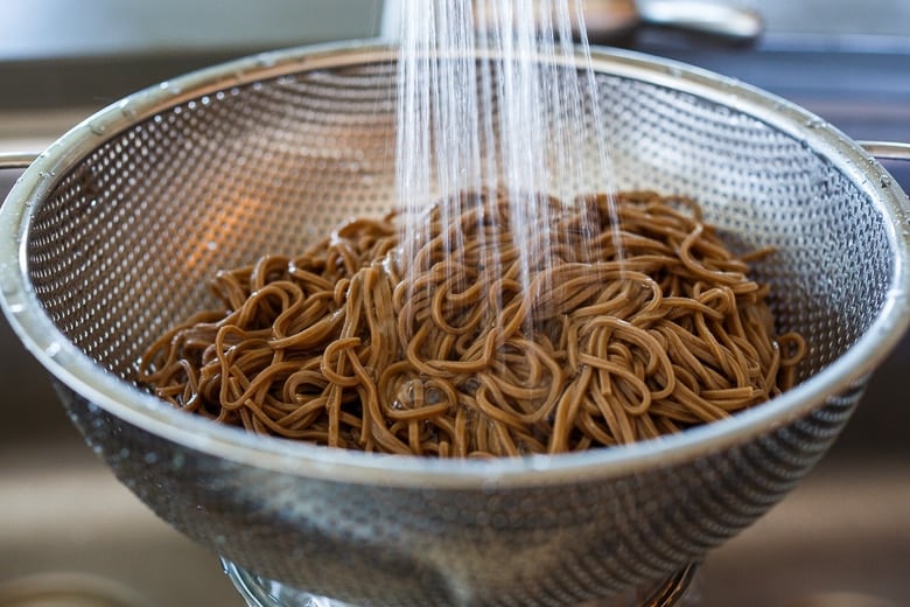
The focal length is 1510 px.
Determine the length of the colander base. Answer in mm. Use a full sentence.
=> The actual length of the colander base is close to 117 mm.
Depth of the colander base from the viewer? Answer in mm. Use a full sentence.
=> The camera sees the colander base at a depth of 383 mm.
